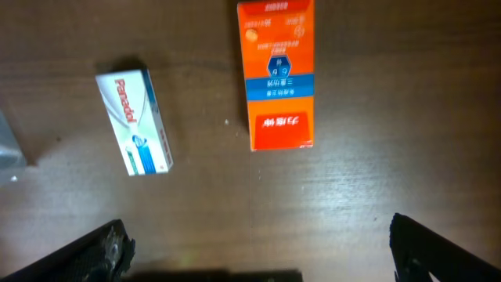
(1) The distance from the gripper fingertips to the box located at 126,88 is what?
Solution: about 23.6 cm
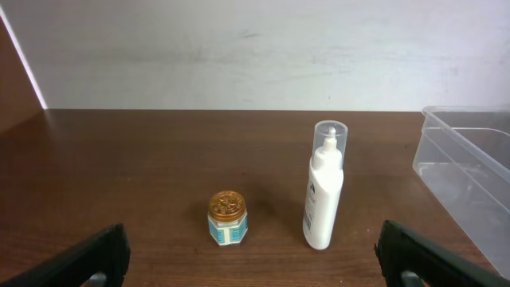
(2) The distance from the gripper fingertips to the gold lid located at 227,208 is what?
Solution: about 18.4 cm
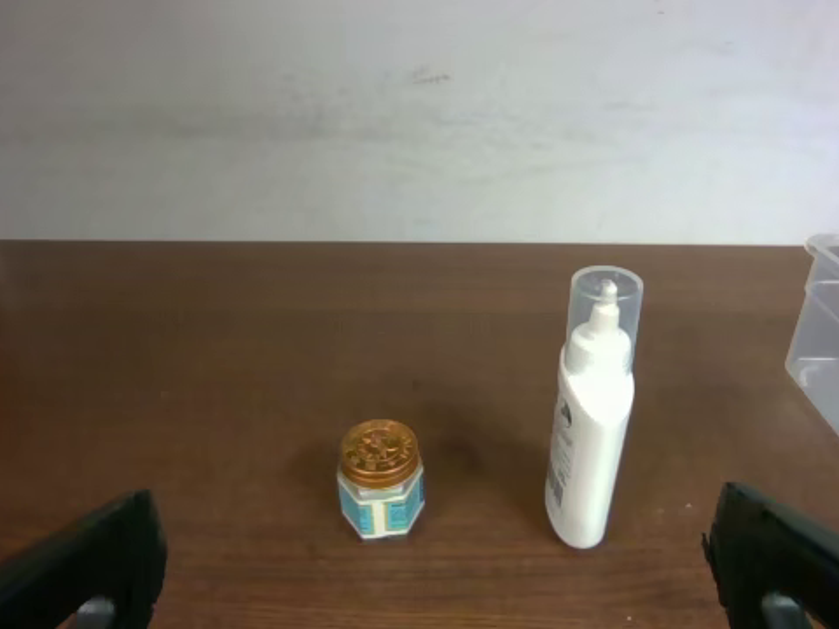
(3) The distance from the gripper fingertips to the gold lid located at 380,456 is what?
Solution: about 18.5 cm
